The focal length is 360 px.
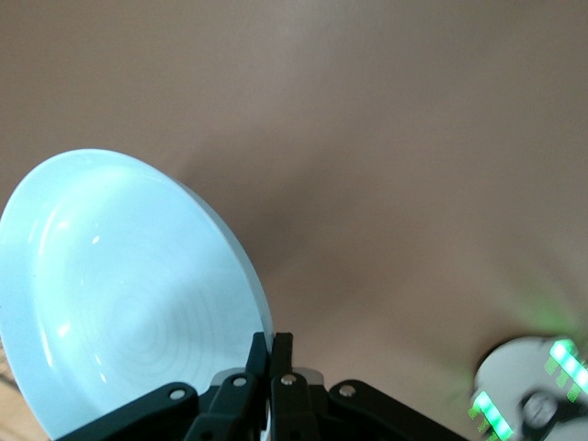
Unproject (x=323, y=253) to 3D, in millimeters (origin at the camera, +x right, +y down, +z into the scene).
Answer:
(41, 47, 538)

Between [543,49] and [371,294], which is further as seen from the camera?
[371,294]

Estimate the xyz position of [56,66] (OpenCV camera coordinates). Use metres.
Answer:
(-0.302, -0.196, 0.443)

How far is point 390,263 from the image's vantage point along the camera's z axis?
54.3cm

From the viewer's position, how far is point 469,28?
426 mm

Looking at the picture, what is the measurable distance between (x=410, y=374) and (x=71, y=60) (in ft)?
2.296

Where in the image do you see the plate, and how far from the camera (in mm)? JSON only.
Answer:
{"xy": [120, 295], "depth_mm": 190}

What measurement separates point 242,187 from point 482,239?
364mm

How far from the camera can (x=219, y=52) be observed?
1.435 feet

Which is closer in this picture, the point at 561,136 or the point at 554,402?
the point at 561,136

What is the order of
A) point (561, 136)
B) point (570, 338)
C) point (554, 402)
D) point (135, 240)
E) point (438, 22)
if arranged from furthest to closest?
point (570, 338) → point (554, 402) → point (561, 136) → point (438, 22) → point (135, 240)

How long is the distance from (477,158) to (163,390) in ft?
1.618

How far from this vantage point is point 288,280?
555 mm

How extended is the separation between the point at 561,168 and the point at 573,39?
16.3 cm

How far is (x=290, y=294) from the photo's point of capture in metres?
0.564

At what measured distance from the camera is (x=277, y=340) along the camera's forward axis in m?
0.150

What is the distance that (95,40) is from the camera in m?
0.433

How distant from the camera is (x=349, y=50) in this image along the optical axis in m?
0.435
